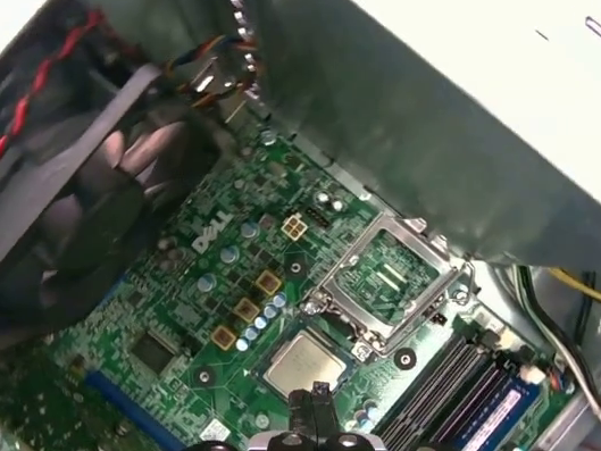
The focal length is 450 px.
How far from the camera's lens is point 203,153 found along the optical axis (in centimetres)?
17.5

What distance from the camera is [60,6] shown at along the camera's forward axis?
0.323ft

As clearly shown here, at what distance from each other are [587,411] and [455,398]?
2.92 inches

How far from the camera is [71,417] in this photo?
19.1cm

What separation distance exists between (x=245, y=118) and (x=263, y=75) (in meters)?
0.04

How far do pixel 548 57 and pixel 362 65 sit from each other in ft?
0.15

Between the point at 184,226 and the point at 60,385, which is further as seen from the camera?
the point at 184,226

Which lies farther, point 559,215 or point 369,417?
point 369,417

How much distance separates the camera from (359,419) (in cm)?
23.4

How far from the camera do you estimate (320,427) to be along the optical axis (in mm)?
127

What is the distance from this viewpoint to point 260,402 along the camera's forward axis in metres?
0.23

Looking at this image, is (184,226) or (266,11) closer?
(266,11)

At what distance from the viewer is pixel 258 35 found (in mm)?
162

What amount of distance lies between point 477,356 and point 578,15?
0.18 m

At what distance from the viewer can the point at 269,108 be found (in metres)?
0.25

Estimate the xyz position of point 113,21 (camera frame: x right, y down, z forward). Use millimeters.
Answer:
(-53, -58, 125)

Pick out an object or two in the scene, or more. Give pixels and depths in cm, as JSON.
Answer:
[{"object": "fan", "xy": [91, 215], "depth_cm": 12.7}]

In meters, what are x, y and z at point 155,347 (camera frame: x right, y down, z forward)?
(-0.077, 0.064, 0.233)
